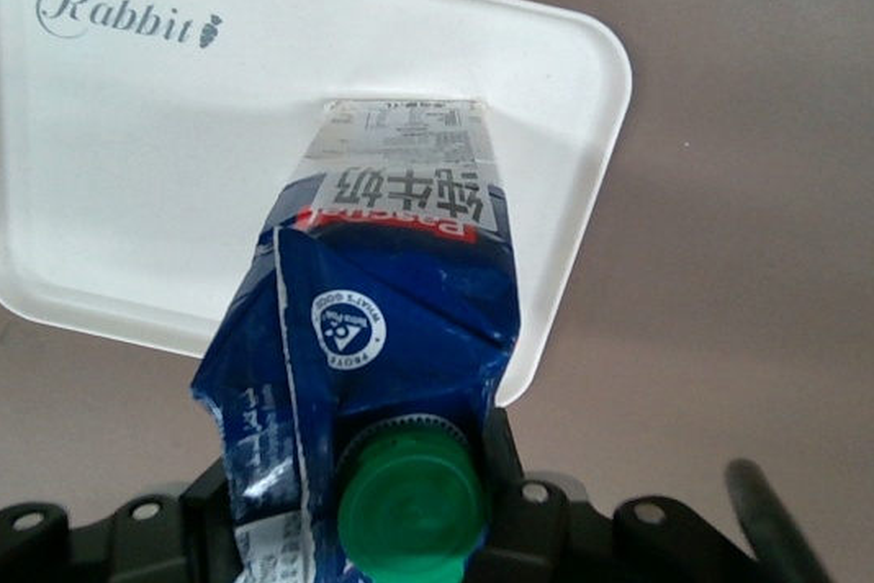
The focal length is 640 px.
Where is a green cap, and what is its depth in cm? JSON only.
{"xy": [413, 498], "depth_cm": 12.1}
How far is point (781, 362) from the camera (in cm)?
34.1
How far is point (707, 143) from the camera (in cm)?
29.8
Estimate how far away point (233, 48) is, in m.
0.291
